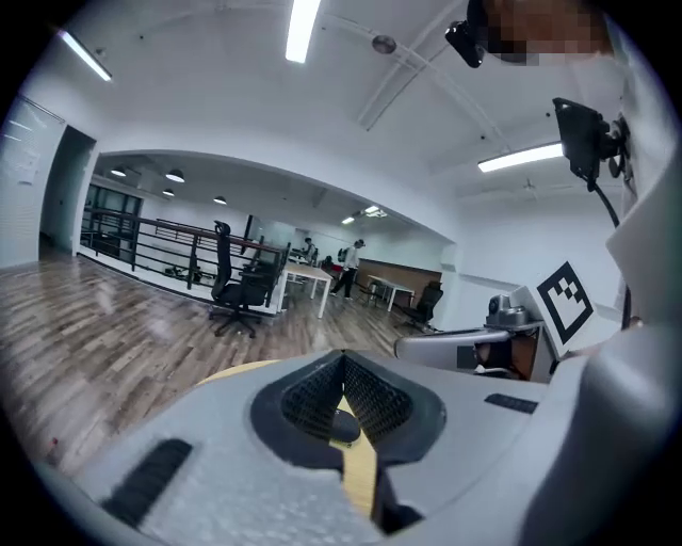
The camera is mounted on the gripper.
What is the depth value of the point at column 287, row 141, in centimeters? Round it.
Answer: 198
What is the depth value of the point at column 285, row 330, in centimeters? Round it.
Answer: 202
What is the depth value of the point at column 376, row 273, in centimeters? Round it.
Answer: 631
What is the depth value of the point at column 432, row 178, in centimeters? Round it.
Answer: 291
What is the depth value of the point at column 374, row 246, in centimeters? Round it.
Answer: 618
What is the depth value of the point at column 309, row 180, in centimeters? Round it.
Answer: 226
